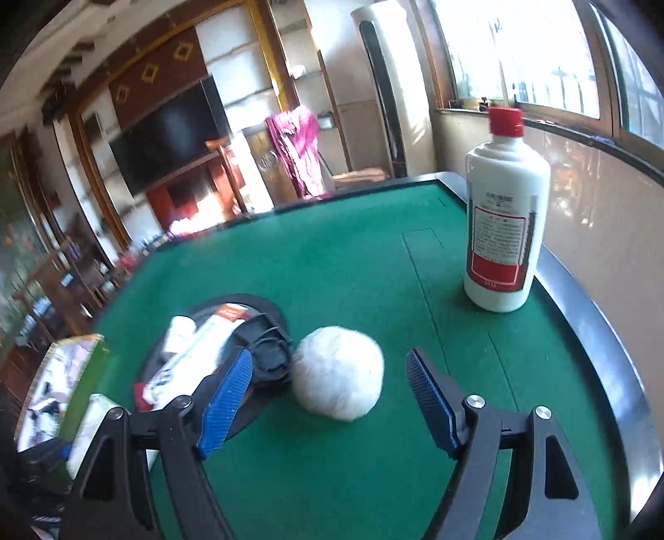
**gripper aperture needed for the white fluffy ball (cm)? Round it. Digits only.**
6

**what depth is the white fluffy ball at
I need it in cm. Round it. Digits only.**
15

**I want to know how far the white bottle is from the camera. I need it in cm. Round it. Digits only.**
17

